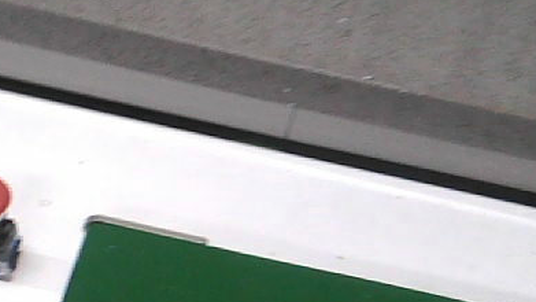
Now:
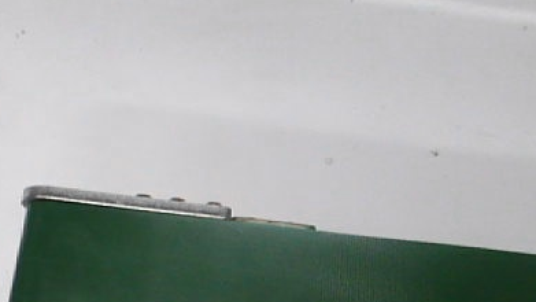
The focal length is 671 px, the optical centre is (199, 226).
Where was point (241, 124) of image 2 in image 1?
[215, 228]
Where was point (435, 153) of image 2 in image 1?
[340, 257]
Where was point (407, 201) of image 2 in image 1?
hidden
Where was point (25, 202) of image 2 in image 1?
[85, 226]
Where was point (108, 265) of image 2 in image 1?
[131, 260]
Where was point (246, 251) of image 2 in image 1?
[213, 263]
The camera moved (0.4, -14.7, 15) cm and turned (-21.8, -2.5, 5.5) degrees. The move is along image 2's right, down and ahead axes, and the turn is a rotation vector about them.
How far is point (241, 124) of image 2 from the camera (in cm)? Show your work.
In image 1: (215, 228)
Lens distortion: small
Corrected for the turn = (215, 228) rotated by (21.8, 2.5, -5.5) degrees = (234, -43)
Parallax in y = -43 - 124 = -167 px
Pixels from centre = -43 - 226 = -269 px
Depth = (focal length × move down - pixels from centre × move ahead) / parallax = (671 × (-14.7) - (-269) × 15) / (-167) = (-9863.7 - (-4035)) / (-167) = -5828.7 / (-167) = 34.9 cm
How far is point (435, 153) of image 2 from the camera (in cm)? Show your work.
In image 1: (340, 257)
Lens distortion: small
Corrected for the turn = (340, 257) rotated by (21.8, 2.5, -5.5) degrees = (370, -25)
Parallax in y = -25 - 153 = -178 px
Pixels from centre = -25 - 226 = -251 px
Depth = (focal length × move down - pixels from centre × move ahead) / parallax = (671 × (-14.7) - (-251) × 15) / (-178) = (-9863.7 - (-3765)) / (-178) = -6098.7 / (-178) = 34.3 cm
